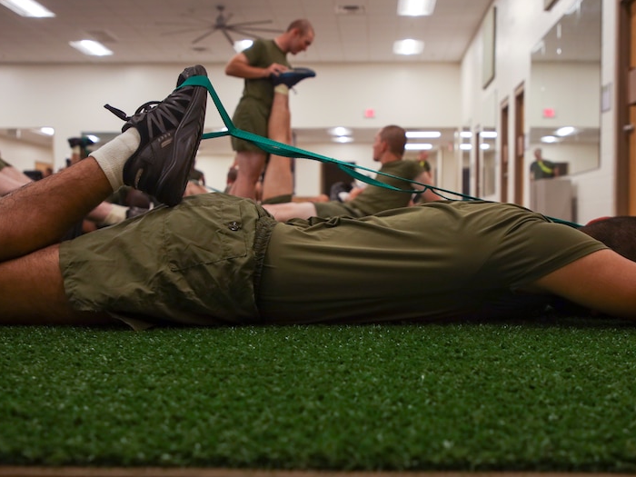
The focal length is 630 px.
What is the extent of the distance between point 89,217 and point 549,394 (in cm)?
253

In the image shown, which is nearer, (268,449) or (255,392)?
(268,449)

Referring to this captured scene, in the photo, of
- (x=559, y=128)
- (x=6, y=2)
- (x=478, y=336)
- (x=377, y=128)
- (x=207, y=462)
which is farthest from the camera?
(x=377, y=128)

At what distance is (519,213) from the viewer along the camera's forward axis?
1.37m

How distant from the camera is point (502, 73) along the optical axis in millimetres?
9210

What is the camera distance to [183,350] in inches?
47.5

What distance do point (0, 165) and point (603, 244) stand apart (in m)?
3.35

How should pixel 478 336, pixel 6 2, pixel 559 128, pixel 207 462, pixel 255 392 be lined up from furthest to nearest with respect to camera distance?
1. pixel 6 2
2. pixel 559 128
3. pixel 478 336
4. pixel 255 392
5. pixel 207 462

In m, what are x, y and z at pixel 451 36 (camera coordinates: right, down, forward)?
(2.52, -3.81, 11.80)

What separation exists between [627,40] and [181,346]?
512 cm

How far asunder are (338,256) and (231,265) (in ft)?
0.78

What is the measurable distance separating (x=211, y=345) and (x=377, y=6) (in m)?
9.86

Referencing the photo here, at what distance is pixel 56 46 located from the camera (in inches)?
497

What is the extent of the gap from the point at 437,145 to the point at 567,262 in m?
17.0

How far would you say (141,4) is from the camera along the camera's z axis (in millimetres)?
10225

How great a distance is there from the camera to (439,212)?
1.42 meters

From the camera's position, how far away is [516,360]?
1.10 meters

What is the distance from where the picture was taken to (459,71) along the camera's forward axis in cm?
1362

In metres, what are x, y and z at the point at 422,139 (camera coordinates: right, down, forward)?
(2.82, -2.65, 16.69)

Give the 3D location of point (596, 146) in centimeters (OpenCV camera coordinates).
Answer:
(256, -84, 564)

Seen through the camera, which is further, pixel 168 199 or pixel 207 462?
pixel 168 199

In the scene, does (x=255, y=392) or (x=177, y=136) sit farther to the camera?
(x=177, y=136)

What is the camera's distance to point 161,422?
0.79 m
